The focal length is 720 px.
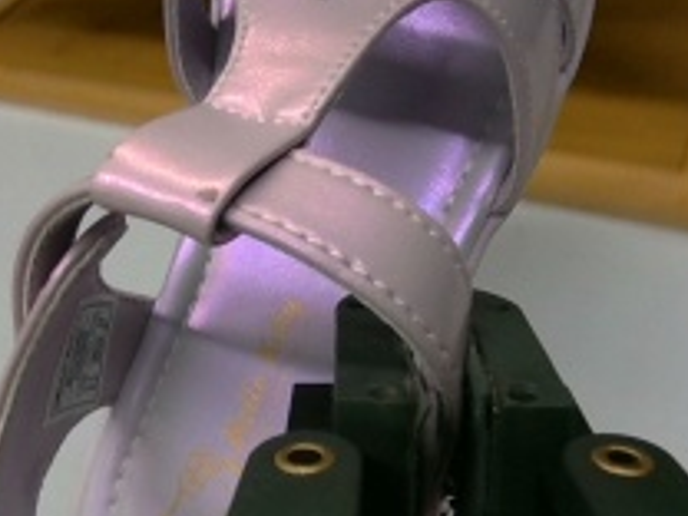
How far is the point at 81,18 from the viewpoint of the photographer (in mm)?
452

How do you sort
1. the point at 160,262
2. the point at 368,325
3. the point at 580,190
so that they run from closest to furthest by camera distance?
the point at 368,325 < the point at 580,190 < the point at 160,262

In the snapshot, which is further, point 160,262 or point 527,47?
point 160,262

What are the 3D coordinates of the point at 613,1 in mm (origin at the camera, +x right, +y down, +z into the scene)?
(129, -122, 346)

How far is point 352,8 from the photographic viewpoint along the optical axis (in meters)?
0.097

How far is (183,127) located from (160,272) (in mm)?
209

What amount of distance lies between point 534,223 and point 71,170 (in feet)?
0.727

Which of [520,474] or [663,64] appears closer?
[520,474]

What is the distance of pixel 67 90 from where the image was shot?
386 millimetres

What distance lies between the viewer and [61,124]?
384 mm

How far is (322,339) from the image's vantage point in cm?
14.7

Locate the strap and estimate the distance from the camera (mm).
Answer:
(322, 219), 85 mm

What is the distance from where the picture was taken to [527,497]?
7.5 centimetres

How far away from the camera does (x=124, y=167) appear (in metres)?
0.085

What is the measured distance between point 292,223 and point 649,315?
0.182 metres

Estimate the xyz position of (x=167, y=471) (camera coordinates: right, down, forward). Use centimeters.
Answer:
(-3.5, 4.2, 14.1)

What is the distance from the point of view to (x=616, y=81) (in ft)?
1.003

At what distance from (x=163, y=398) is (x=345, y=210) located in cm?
7.6
